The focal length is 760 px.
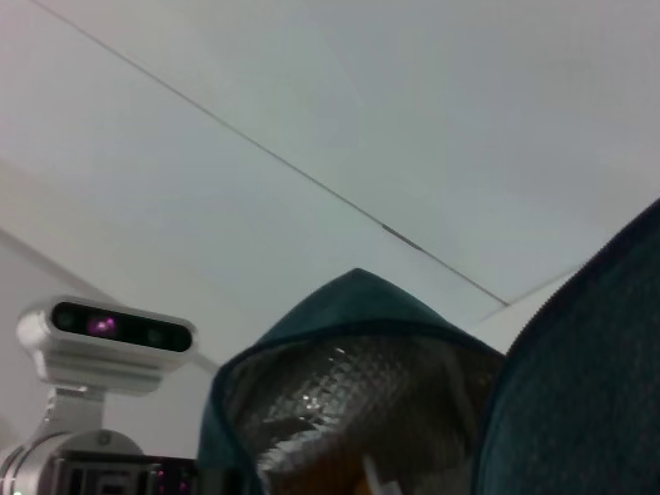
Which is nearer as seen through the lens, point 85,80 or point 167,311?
point 85,80

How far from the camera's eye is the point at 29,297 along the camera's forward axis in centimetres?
147.5

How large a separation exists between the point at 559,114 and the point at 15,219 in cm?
107.4

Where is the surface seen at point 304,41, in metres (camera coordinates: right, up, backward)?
(-0.020, 0.161, -0.596)

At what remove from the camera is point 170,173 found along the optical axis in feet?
2.828

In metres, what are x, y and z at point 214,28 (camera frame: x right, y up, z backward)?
(-0.096, 0.182, -0.632)

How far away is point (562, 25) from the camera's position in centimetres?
48.2

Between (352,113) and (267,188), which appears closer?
(352,113)

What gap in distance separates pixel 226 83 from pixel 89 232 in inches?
22.72

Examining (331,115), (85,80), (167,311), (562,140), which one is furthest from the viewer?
(167,311)

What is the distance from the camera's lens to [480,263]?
2.375 ft

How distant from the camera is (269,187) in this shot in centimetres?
78.8

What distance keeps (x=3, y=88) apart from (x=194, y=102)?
29.6 cm

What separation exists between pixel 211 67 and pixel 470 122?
24.0 cm

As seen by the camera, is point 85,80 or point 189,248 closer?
point 85,80

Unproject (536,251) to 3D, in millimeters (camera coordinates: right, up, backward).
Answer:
(182, -3, -671)

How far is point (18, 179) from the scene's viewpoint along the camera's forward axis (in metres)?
1.125

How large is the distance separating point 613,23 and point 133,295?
1.061 metres

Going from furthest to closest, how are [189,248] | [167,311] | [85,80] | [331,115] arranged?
1. [167,311]
2. [189,248]
3. [85,80]
4. [331,115]

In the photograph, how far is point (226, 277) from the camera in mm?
1026

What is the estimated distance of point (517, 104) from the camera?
0.548 meters

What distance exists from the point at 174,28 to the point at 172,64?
49 mm

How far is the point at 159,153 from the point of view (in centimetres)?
83.7
